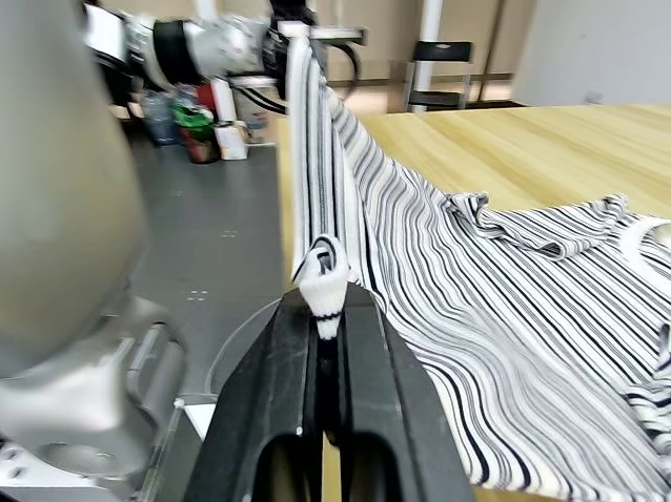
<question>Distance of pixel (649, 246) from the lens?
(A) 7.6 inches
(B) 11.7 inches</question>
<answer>(B) 11.7 inches</answer>
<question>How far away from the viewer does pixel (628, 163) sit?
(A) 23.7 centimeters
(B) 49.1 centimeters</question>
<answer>(B) 49.1 centimeters</answer>
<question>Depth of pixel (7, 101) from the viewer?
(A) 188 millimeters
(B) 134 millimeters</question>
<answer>(B) 134 millimeters</answer>
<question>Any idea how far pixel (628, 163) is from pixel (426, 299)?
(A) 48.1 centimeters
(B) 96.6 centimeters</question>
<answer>(A) 48.1 centimeters</answer>
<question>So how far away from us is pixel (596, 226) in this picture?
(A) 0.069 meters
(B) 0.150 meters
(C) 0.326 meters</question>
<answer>(C) 0.326 meters</answer>
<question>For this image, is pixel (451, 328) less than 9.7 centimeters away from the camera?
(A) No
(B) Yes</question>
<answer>(A) No</answer>
